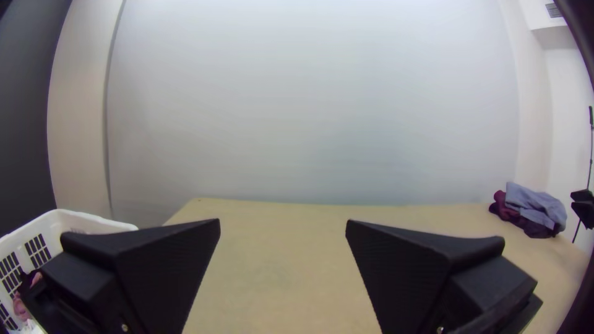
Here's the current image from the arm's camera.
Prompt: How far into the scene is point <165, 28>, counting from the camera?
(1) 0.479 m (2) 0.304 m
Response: 1

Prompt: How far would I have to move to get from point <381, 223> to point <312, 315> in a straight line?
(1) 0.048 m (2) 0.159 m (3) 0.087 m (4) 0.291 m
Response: 4

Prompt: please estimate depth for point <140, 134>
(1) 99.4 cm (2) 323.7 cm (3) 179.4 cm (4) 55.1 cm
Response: 4

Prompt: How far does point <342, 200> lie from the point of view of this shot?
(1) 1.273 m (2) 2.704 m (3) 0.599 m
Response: 3

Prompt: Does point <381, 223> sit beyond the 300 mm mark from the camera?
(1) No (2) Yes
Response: 2

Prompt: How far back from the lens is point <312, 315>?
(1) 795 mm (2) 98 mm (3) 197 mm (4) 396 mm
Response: 3

